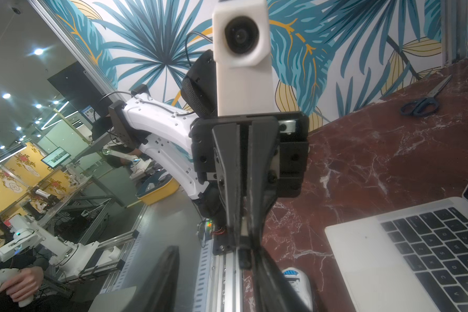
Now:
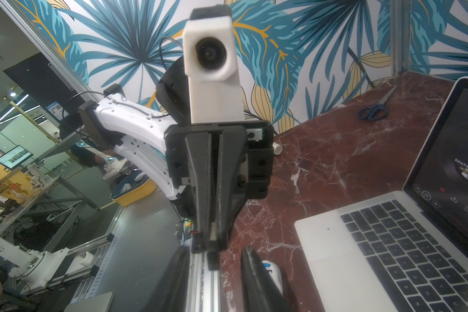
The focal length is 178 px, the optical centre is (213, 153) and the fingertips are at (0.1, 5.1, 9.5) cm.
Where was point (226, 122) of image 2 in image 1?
[255, 113]
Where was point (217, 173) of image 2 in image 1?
[247, 165]
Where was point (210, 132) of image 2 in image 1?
[238, 123]
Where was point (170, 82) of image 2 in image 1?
[196, 77]
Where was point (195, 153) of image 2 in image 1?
[223, 144]
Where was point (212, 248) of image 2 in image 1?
[243, 244]
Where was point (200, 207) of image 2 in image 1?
[229, 200]
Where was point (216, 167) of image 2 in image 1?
[245, 159]
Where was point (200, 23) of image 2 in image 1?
[231, 3]
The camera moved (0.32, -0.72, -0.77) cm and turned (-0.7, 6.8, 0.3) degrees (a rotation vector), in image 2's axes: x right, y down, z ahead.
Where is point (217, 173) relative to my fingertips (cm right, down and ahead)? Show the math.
In image 1: (247, 165)
Lens distortion: small
Without the rotation = (247, 165) rotated by (0.7, -6.8, -0.3) degrees = (226, 163)
Shift in y = 163 - 173 = -10 px
Pixels from centre = 163 - 153 = 10 px
Depth = (focal length · move down - pixels from centre · move ahead) / shift = (178 · (-0.72) - 10 · (-0.77)) / (-10) = (-128.16 - (-7.7)) / (-10) = -120.46 / (-10) = 12.0 cm
Right of the camera = (x - centre x) · depth / focal length = (217 - 213) · 12.0 / 178 = 0.3 cm
Down from the camera = (y - centre y) · depth / focal length = (173 - 153) · 12.0 / 178 = 1.3 cm
From the fingertips = (right, down, depth) - fingertips = (0.3, 1.3, 12.0) - (0.1, 5.1, 9.5) = (0.2, -3.8, 2.5) cm
Would closing now pinch that exact spot? no
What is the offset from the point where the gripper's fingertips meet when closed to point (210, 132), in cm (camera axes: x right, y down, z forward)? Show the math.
In image 1: (238, 123)
Lens distortion: small
Without the rotation = (238, 123) rotated by (0.7, -6.8, -0.3) degrees = (217, 121)
Shift in y = 121 - 132 = -11 px
Pixels from centre = 121 - 153 = -32 px
Depth = (focal length · move down - pixels from centre · move ahead) / shift = (178 · (-0.72) - (-32) · (-0.77)) / (-11) = (-128.16 - 24.64) / (-11) = -152.8 / (-11) = 13.9 cm
Right of the camera = (x - centre x) · depth / focal length = (210 - 213) · 13.9 / 178 = -0.2 cm
Down from the camera = (y - centre y) · depth / focal length = (132 - 153) · 13.9 / 178 = -1.6 cm
From the fingertips = (right, down, depth) - fingertips = (-0.2, -1.6, 13.9) - (0.1, 5.1, 9.5) = (-0.3, -6.7, 4.4) cm
Would closing now pinch that exact spot? no
